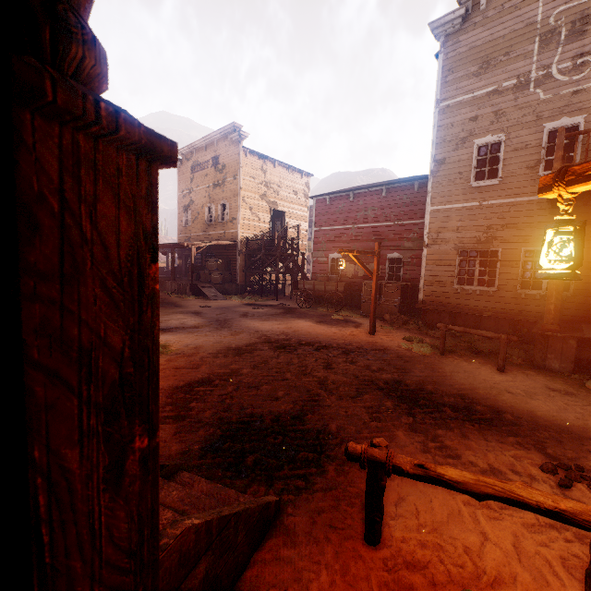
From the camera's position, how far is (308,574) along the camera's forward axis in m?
2.28

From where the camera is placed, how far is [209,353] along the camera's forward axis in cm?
792

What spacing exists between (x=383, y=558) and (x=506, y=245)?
36.8 feet

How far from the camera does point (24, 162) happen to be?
44 centimetres

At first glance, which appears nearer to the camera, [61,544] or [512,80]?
[61,544]

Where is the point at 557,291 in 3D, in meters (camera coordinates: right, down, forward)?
(6.67, -0.11, 7.52)

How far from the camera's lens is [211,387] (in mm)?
5703

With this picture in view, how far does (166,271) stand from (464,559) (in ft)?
101

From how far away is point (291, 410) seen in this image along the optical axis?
494cm

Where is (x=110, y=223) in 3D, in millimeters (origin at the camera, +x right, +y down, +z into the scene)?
(-352, -136, 562)

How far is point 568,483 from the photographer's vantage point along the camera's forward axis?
337 cm

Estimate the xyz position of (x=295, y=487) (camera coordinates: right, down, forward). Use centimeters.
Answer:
(1, 209, 322)

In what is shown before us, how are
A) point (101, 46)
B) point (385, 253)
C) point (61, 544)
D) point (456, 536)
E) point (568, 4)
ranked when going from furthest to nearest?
point (385, 253), point (568, 4), point (456, 536), point (101, 46), point (61, 544)

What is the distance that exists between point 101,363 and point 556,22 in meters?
15.2

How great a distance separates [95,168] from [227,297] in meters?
20.5

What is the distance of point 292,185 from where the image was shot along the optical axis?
26219 millimetres

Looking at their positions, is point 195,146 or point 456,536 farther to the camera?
point 195,146

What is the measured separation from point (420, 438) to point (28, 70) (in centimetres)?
501

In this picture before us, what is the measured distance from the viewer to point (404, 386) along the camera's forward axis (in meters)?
6.15

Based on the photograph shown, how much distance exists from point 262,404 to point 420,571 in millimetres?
3164

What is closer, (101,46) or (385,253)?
(101,46)

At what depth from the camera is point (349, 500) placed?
3047 mm

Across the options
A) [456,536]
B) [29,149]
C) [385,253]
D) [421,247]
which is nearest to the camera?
[29,149]
